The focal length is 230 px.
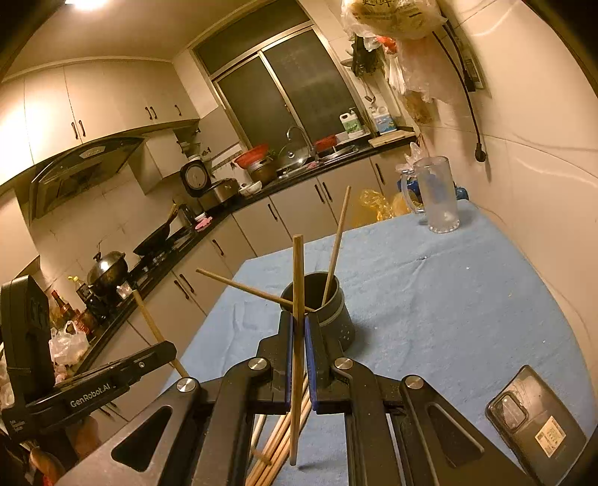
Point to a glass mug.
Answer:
(439, 194)

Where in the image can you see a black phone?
(538, 423)

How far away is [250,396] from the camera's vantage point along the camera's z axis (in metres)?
0.061

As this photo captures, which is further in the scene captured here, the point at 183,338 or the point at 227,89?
the point at 227,89

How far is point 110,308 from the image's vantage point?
2.886ft

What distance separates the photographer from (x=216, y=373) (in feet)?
1.199

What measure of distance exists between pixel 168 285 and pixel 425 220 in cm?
116.1

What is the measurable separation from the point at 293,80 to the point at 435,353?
2.171 meters

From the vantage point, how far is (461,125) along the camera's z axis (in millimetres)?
505

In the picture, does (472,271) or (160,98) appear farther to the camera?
(160,98)

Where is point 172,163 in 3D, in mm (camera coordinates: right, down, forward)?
(-970, -751, 1529)

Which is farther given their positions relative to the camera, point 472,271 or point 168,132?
point 168,132

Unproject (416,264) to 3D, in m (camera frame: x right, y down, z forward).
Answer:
(0.226, 0.011, 0.383)

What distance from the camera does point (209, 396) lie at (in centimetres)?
6.0

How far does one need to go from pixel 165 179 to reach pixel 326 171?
123.3cm

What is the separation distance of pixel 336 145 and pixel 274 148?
1.910 ft

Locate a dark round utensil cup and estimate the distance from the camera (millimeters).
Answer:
(329, 310), 265 millimeters

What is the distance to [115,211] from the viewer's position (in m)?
1.275

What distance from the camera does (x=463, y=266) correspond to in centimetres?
31.6

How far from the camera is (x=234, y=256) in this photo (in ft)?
5.387
